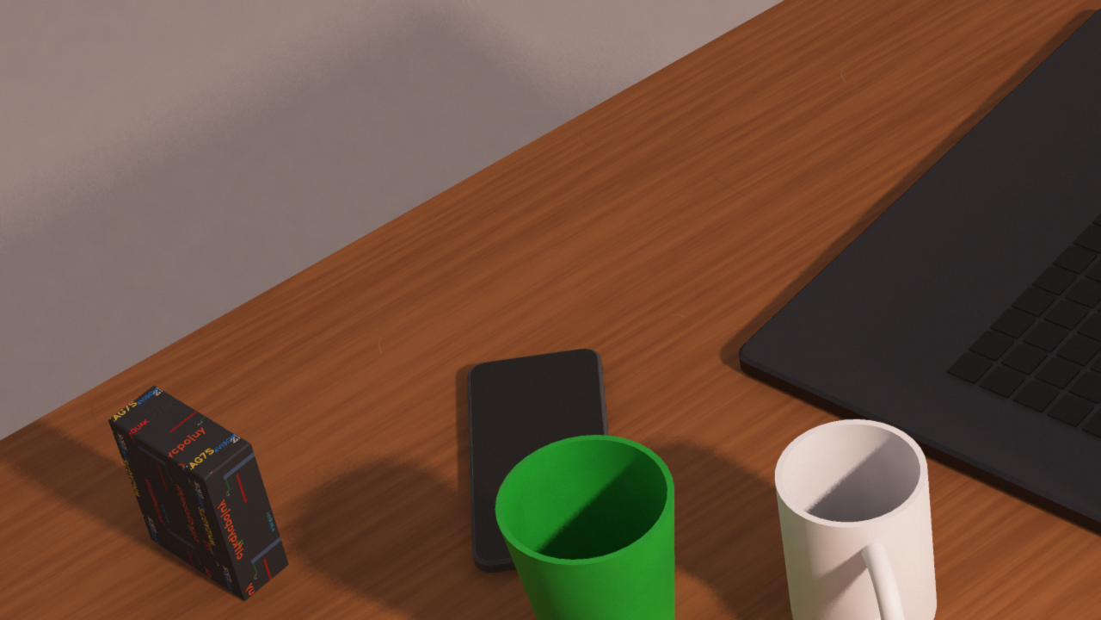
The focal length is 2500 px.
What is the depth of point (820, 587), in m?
1.089
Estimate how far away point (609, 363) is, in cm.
128.4
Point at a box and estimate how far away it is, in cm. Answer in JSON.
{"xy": [199, 492], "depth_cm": 115.3}
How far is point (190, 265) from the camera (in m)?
2.435
